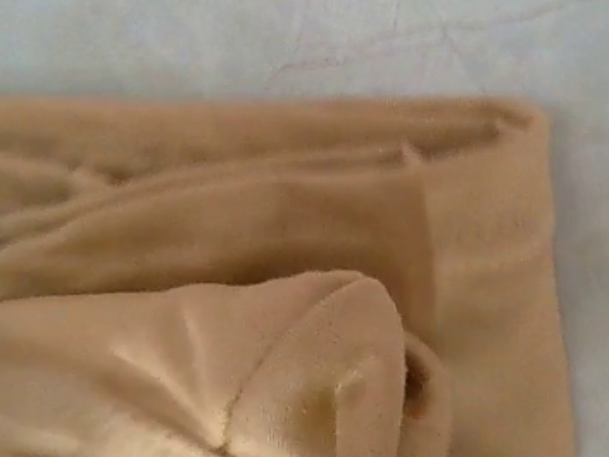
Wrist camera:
Q1. How much distance separates the camera from the point at (440, 104)? Use millimeters.
A1. 108 millimetres.

Q2. Let me know the depth of the point at (145, 204). Use millimeters.
A2. 127 millimetres.

Q3. Quick one: depth of the point at (509, 281)? Use millimeters.
A3. 106 millimetres.

Q4. Range to the point at (304, 342)? Use millimeters.
A4. 107 millimetres.

Q5. Estimate the true distance between the point at (282, 178) and the point at (304, 342). Use millimeters.
A5. 28 millimetres.

Q6. Tell me the distance between the camera and the point at (247, 388). Use millimeters.
A6. 112 millimetres.

